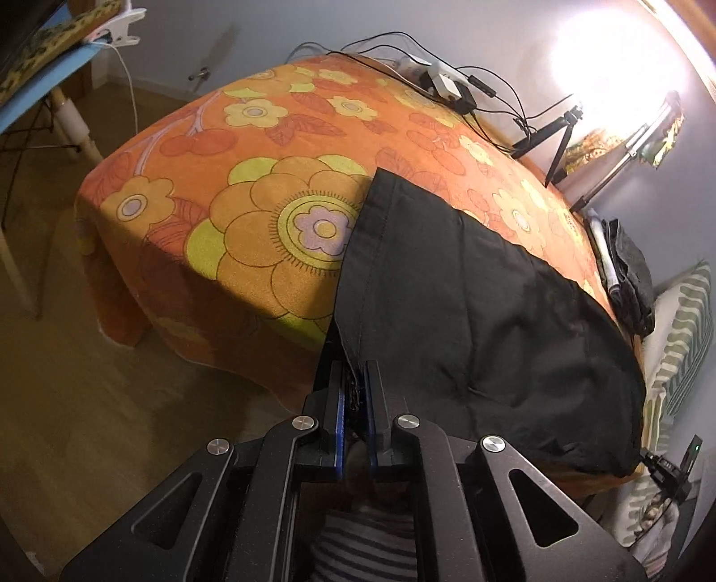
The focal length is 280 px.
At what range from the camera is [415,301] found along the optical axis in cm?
16.4

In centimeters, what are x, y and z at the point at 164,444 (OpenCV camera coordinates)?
(-31.6, 24.7, 33.2)

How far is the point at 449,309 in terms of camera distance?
17.1cm

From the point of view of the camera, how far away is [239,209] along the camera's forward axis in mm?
159

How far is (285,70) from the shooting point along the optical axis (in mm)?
282

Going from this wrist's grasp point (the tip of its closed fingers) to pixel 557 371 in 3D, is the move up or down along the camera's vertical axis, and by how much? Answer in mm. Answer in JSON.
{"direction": "down", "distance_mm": 36}

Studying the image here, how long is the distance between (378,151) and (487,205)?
140mm

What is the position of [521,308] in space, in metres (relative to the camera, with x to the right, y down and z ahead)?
(0.146, 0.010, 0.208)

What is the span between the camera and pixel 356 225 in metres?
0.18

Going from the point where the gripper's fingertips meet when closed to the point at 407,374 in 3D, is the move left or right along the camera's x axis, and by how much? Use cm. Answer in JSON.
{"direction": "right", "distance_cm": 3.0}

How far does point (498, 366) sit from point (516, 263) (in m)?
0.12

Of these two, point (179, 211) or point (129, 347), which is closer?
point (179, 211)

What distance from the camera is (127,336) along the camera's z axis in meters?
0.33

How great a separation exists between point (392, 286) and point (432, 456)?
0.11 m

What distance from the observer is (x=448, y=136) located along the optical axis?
33.8 centimetres

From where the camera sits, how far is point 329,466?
2.53 inches

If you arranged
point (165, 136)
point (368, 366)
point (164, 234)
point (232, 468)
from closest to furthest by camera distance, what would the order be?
point (232, 468)
point (368, 366)
point (164, 234)
point (165, 136)

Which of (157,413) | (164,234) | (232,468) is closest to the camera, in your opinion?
(232,468)

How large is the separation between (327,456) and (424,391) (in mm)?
88

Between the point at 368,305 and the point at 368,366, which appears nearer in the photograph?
the point at 368,366

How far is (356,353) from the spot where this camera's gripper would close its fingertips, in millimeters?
9

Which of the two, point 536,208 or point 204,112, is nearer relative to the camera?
point 204,112

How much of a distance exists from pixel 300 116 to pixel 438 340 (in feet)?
0.80

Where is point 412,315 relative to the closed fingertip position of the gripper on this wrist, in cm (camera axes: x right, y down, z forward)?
(3.5, -2.4, 2.9)

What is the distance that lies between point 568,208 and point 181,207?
75.5 cm

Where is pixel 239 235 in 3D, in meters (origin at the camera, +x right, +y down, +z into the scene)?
(-0.068, -0.037, 0.152)

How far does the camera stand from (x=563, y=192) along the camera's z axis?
541 millimetres
